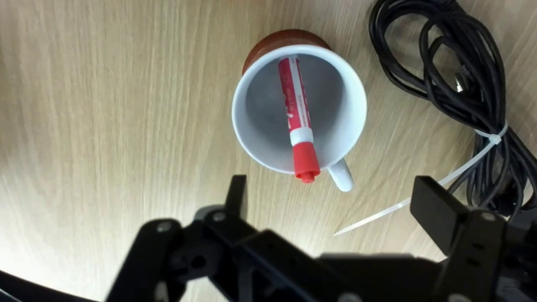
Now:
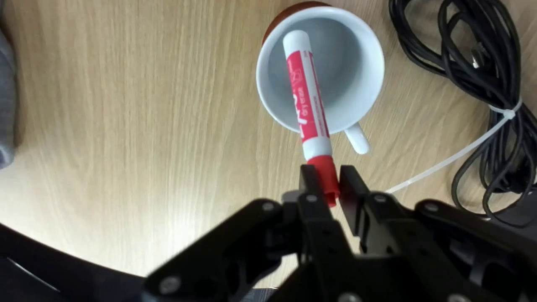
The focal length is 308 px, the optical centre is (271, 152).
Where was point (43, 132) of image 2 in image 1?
[5, 158]
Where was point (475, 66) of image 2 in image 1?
[459, 89]
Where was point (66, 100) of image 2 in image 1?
[30, 125]
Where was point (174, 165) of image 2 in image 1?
[149, 191]
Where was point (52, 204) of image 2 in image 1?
[18, 233]
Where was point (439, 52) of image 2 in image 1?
[421, 76]
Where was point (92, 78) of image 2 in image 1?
[57, 102]
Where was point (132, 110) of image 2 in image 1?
[102, 135]
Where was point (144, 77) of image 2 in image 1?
[113, 100]
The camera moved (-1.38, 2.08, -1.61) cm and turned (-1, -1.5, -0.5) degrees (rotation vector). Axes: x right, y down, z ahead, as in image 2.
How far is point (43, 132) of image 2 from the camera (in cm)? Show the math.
Match in image 1: (5, 158)
Lens distortion: small
With the camera's turn undone = (5, 158) rotated by (1, 1.5, 0.5) degrees = (19, 150)
Disparity in x = 19 - 43 = -24 px
Pixels from centre = 19 - 271 = -252 px
Depth = (focal length * move right - pixels from centre * move ahead) / disparity = (308 * (-1.38) - (-252) * (-1.61)) / (-24) = (-425.04 - 405.72) / (-24) = -830.76 / (-24) = 34.6 cm
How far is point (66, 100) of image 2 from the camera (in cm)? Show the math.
Match in image 1: (30, 125)
Lens distortion: small
With the camera's turn undone = (30, 125) rotated by (1, 1.5, 0.5) degrees = (43, 118)
Disparity in x = 43 - 66 = -23 px
Pixels from centre = 43 - 271 = -228 px
Depth = (focal length * move right - pixels from centre * move ahead) / disparity = (308 * (-1.38) - (-228) * (-1.61)) / (-23) = (-425.04 - 367.08) / (-23) = -792.12 / (-23) = 34.4 cm
